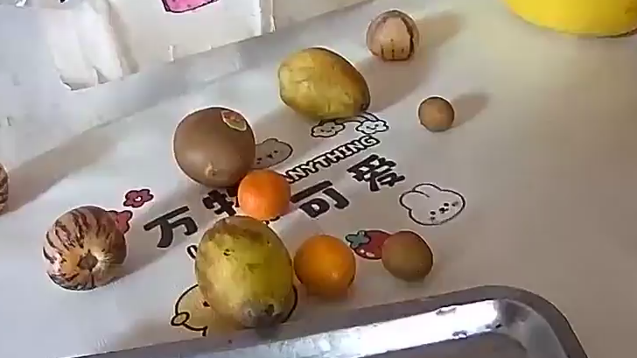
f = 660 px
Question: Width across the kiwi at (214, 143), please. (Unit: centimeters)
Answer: roughly 5.8 centimeters

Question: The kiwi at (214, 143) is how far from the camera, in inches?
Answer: roughly 16.6 inches

